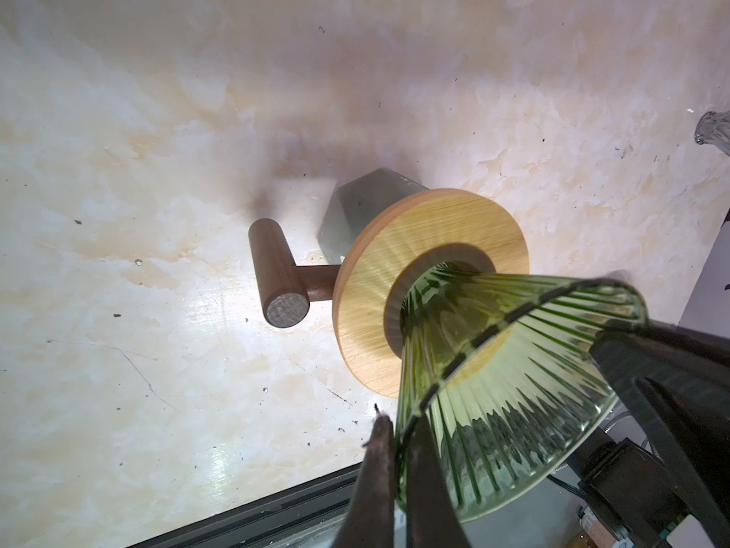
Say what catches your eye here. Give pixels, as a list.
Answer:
- ring (369,266)
- mug (361,214)

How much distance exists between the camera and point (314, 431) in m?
0.29

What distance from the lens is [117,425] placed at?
23.5 cm

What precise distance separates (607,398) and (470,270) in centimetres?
7.1

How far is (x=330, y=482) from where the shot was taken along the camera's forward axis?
1.070 feet

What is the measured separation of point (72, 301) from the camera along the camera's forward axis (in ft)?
0.64

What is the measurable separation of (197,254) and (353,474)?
262 millimetres

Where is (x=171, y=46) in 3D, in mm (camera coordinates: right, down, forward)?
(-97, -108, 161)

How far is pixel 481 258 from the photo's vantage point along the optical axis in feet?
0.44

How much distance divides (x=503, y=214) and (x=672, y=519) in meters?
0.38

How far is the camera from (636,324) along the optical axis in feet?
0.32

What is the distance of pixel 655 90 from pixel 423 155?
25.2 cm

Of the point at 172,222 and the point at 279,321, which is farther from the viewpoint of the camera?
the point at 172,222

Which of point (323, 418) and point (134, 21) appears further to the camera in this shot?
point (323, 418)

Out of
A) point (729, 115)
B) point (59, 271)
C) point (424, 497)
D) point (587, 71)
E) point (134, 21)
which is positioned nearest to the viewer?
point (424, 497)

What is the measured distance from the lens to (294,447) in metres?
0.29

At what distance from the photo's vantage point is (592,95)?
241mm

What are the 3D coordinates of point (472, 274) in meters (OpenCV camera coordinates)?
(0.050, 0.000, 0.137)
